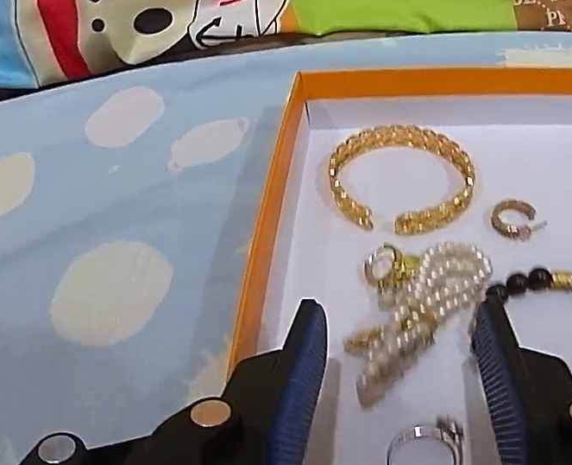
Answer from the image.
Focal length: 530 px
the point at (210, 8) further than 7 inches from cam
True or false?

True

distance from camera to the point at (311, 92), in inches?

9.0 inches

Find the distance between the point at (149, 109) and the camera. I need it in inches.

10.9 inches

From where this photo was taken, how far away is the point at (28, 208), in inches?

9.3 inches

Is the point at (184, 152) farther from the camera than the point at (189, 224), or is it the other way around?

The point at (184, 152)

